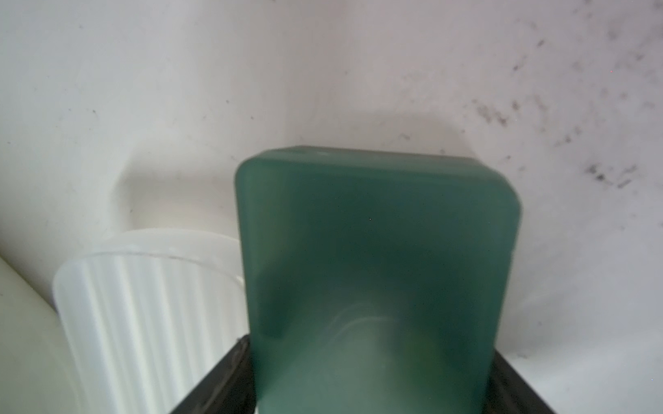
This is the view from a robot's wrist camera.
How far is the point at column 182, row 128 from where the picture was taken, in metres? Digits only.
0.096
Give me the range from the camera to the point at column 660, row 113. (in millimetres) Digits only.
55
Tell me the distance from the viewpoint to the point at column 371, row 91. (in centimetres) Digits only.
7.3
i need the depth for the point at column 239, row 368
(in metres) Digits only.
0.088
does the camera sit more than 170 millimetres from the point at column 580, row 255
nope
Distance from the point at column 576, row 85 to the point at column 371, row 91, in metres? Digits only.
0.049
